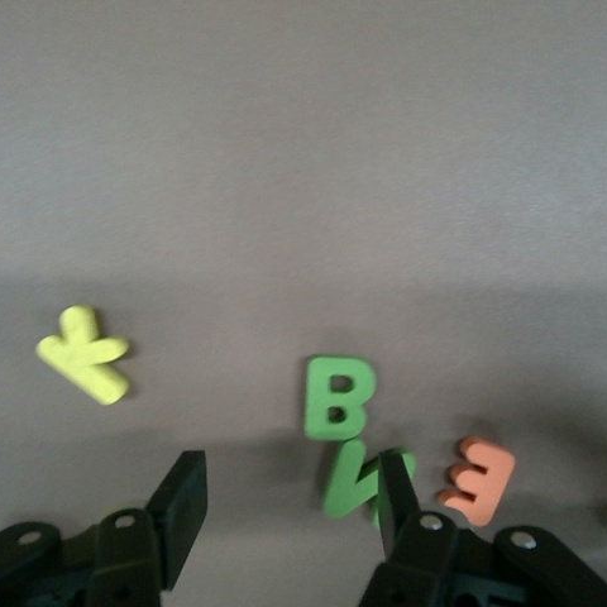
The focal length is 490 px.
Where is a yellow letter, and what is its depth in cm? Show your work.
Position in the image: (84, 354)
Endpoints: (71, 383), (106, 337)
Size in pixels = sqrt((106 - 71)^2 + (383 - 337)^2) = 58 px
Real size ≈ 2.1 cm
Depth = focal length * real size / size in pixels = 490 * 2.1 / 58 = 17.7 cm
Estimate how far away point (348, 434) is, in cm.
18.3
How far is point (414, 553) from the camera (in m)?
0.10
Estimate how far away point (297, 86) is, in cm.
17.6
